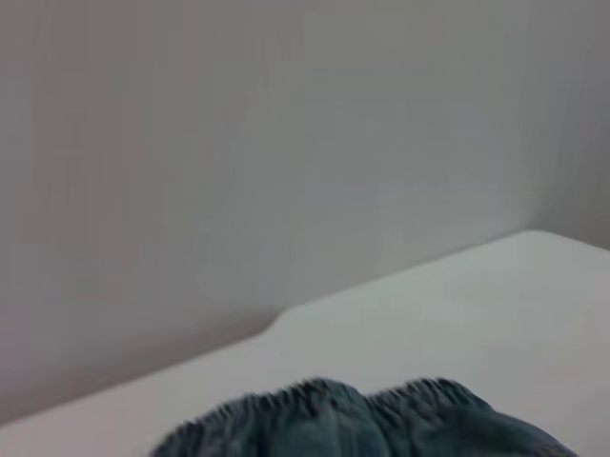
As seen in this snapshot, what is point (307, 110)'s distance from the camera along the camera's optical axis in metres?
0.46

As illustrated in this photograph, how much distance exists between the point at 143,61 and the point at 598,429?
1.204 ft

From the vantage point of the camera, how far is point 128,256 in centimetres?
40.8

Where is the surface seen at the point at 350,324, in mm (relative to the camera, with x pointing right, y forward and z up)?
(44, 494, -79)

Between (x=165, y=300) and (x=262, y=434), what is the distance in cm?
16.4

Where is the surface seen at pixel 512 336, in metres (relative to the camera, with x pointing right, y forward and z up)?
(0.173, 0.473, -0.085)

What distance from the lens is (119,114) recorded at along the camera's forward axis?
371 millimetres

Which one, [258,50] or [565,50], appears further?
[565,50]

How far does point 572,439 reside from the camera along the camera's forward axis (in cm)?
35.7

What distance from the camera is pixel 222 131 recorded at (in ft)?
1.38

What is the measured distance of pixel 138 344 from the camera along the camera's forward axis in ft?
1.44

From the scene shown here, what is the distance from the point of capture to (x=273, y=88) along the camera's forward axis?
1.423 feet

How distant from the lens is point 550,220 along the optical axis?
754 millimetres

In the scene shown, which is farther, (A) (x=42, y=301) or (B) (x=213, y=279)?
(B) (x=213, y=279)

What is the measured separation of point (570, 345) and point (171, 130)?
1.135ft

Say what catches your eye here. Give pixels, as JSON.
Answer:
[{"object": "waistband", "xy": [381, 405]}]

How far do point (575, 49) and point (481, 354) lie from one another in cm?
40.3

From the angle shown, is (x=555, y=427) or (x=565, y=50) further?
(x=565, y=50)
